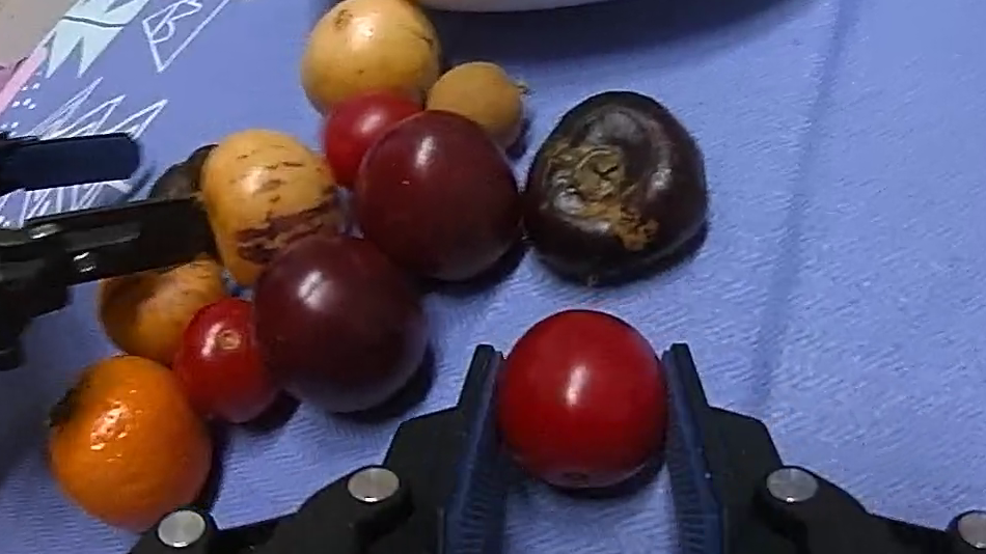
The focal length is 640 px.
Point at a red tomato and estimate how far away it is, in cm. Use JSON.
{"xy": [581, 399], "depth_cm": 10.2}
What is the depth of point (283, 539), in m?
0.070
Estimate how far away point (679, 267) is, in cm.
14.6
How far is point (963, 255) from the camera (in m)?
0.129
